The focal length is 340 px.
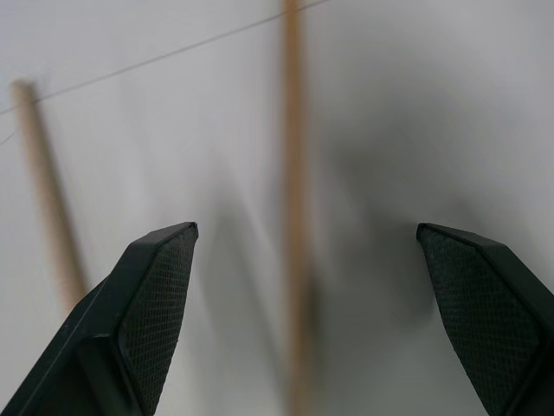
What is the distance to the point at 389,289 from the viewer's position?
99mm

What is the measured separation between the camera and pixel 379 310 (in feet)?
0.319

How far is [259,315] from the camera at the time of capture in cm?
10.5

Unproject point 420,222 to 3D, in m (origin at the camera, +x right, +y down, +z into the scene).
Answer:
(0.044, 0.004, 0.105)

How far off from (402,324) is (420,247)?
0.024 m

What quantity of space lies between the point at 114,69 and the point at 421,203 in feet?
0.486

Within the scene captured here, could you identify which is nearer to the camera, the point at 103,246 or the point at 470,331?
the point at 470,331

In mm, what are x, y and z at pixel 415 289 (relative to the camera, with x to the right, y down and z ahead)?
(40, 24, 99)

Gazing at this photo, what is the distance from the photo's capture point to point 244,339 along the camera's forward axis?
103 millimetres

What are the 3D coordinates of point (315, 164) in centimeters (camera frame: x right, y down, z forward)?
(1.3, -1.5, 11.8)

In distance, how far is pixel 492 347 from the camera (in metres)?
0.067

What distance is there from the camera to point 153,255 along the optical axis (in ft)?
0.232

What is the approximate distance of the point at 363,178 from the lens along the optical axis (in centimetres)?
11.3

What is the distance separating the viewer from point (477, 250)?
0.074m

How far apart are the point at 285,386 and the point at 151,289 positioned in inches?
2.06

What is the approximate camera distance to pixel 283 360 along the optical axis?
0.098 meters

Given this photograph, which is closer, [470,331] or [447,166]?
[470,331]

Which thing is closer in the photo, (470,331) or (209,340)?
(470,331)

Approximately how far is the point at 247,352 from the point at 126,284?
51mm

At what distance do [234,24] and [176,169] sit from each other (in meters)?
0.071
